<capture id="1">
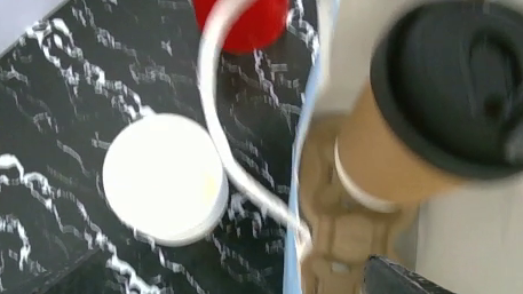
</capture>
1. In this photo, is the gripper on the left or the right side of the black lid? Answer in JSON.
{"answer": "left"}
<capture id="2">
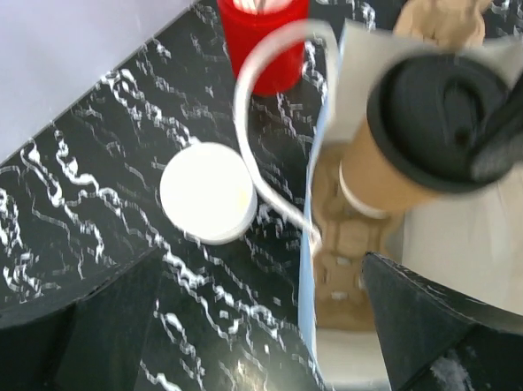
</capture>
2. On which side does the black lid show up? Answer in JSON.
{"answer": "right"}
